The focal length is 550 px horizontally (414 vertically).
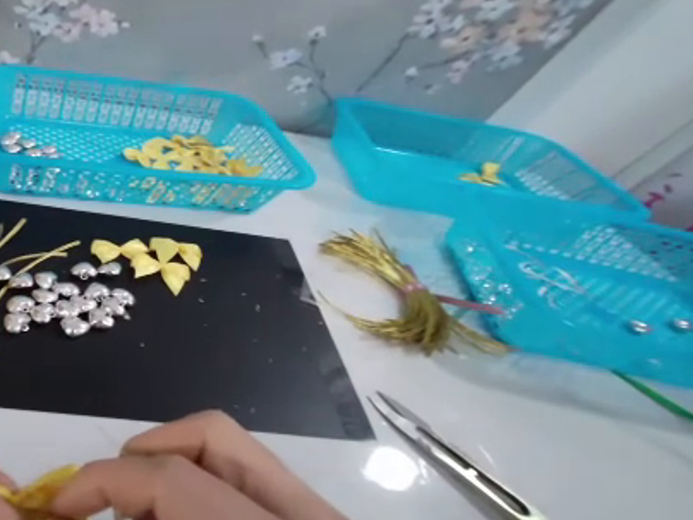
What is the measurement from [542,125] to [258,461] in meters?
0.750

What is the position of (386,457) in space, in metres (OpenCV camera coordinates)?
(0.016, 0.141, 0.352)

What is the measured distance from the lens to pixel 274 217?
1.659ft

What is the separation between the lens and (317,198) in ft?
1.886

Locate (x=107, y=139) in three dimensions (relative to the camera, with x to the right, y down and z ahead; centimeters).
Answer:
(-21.4, -15.3, 48.5)

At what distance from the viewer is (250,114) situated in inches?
21.19

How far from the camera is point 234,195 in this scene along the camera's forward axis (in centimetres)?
49.3

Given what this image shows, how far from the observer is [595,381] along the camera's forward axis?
1.662ft

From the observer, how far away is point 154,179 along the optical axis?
1.493 ft

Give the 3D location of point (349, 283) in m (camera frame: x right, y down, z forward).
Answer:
(0.001, 0.023, 0.467)

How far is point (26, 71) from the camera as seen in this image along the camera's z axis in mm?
428

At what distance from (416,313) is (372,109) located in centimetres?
35.4

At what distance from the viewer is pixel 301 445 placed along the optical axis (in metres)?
0.330

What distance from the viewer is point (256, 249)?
45.6 centimetres
